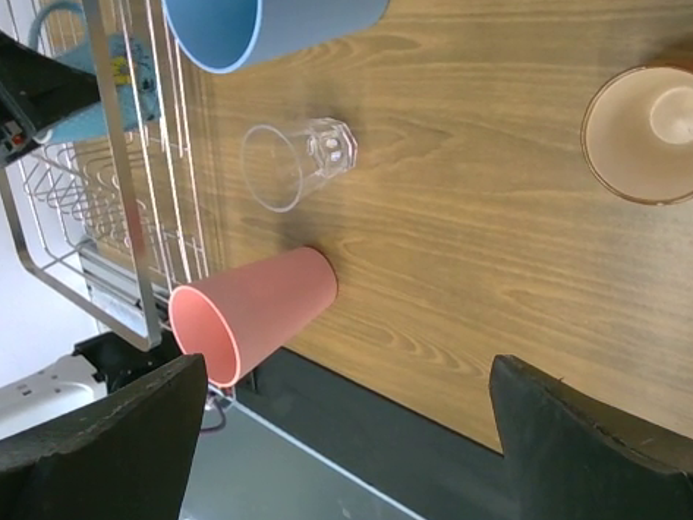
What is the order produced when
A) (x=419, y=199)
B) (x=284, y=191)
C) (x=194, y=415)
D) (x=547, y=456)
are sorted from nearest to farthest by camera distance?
1. (x=547, y=456)
2. (x=194, y=415)
3. (x=419, y=199)
4. (x=284, y=191)

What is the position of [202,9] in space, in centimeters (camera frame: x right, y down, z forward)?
(-8.6, -15.0, 34.3)

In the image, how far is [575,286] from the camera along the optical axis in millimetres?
367

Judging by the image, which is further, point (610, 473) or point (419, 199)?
point (419, 199)

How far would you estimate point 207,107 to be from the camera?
0.551m

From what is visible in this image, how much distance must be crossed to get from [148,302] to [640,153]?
42.8 cm

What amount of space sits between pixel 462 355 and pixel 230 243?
0.280 m

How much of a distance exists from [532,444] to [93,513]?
0.082 meters

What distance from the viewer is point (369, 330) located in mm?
513

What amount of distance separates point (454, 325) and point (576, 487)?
35.5cm

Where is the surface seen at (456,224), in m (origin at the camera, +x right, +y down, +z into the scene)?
(0.079, -0.025, 0.410)

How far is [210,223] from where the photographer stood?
2.039 feet

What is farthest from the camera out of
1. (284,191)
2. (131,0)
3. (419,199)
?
(131,0)

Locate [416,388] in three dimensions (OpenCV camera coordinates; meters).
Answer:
(0.061, 0.113, 0.500)

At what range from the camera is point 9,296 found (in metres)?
0.831

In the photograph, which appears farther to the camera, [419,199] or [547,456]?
[419,199]

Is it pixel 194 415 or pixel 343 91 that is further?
pixel 343 91

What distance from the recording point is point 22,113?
0.398m

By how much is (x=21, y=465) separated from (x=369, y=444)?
1.732ft

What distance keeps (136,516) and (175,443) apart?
0.023 metres

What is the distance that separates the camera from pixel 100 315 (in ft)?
2.111

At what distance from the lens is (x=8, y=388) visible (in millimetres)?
574

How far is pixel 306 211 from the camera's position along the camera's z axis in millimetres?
512
